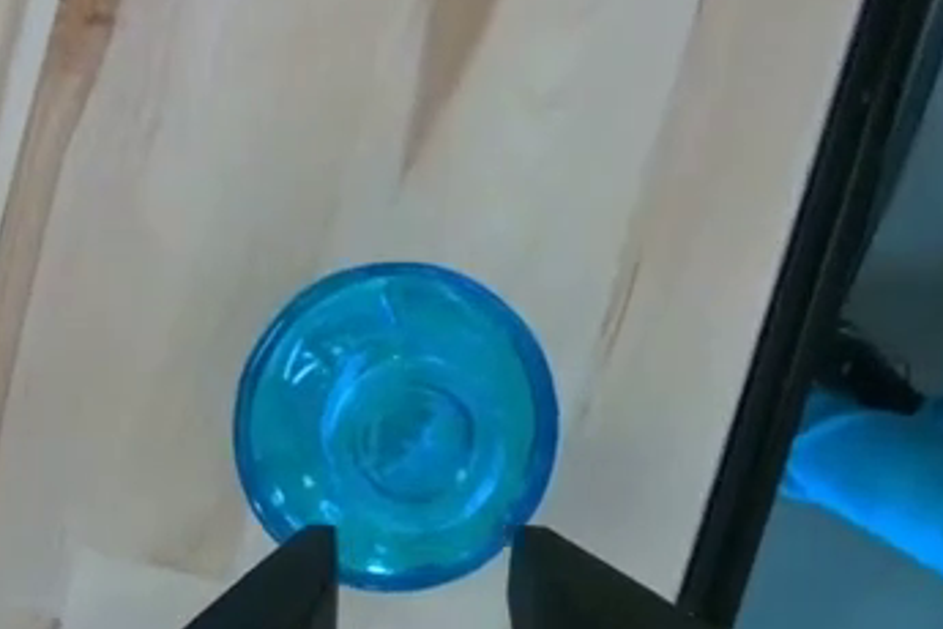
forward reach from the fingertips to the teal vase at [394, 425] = 6.1 centimetres.
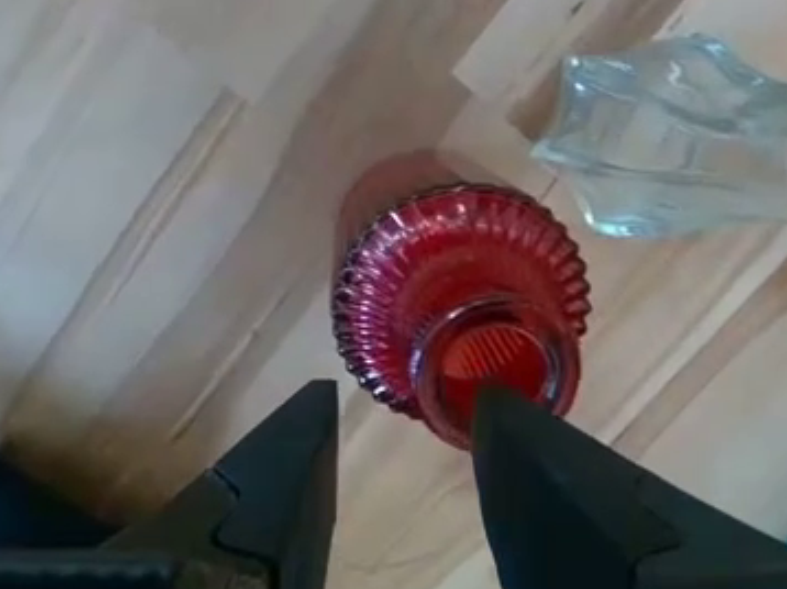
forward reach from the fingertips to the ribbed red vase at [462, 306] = 2.1 centimetres.
